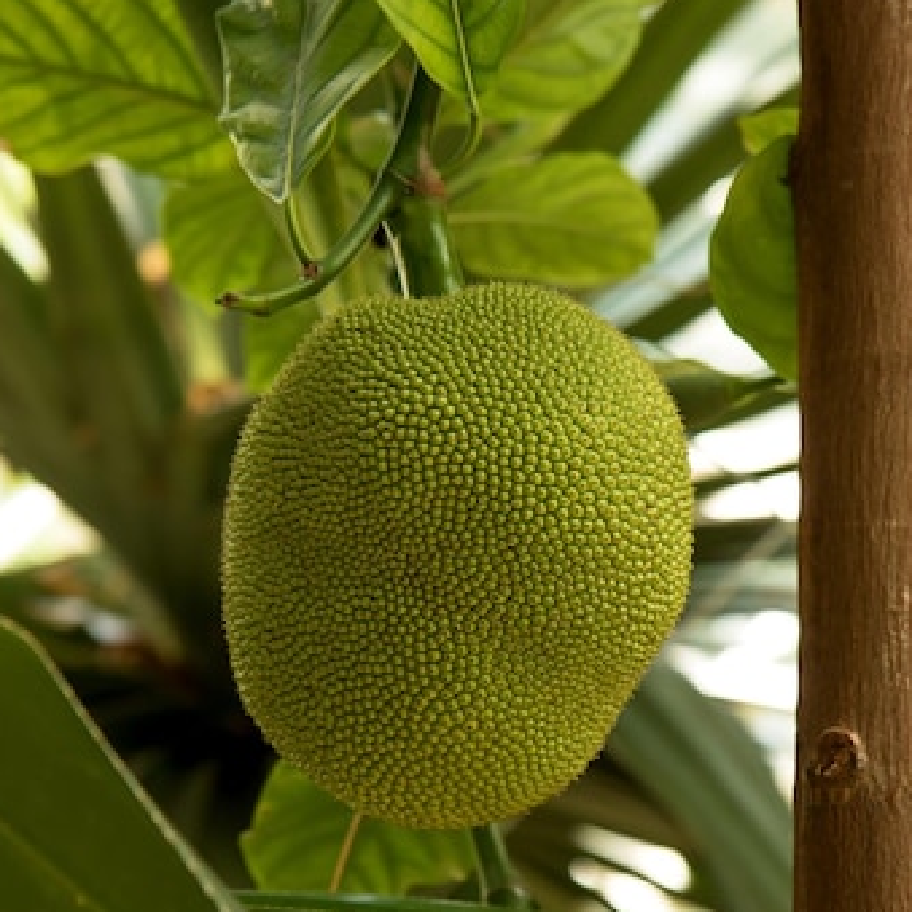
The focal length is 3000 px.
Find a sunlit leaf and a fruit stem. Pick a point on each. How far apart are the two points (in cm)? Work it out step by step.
Sunlit leaf: pixel (760, 259), depth: about 148.7 cm
Fruit stem: pixel (369, 211), depth: about 140.0 cm
Gap in the image plane: about 19.2 cm
Depth gap = 148.7 - 140.0 = 8.7 cm
Distance = sqrt(gap in the image plane^2 + depth gap^2) = sqrt(19.2^2 + 8.7^2) = 21.1 cm
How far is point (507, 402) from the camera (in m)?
1.376
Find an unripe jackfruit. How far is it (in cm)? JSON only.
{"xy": [453, 552], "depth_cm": 135.7}
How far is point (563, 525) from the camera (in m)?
1.355
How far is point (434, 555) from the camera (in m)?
1.354
